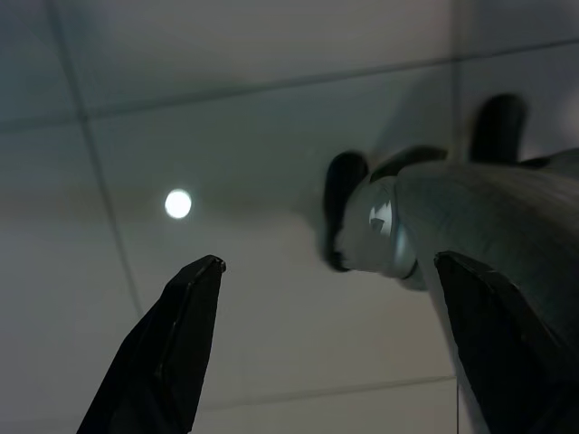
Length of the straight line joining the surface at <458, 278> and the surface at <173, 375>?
Approx. 3.0in.
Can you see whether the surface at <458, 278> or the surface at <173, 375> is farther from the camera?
The surface at <458, 278>.
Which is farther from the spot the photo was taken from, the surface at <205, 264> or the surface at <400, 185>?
The surface at <400, 185>.
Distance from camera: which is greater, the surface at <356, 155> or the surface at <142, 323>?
The surface at <356, 155>.
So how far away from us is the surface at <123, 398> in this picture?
Approx. 2.5in.
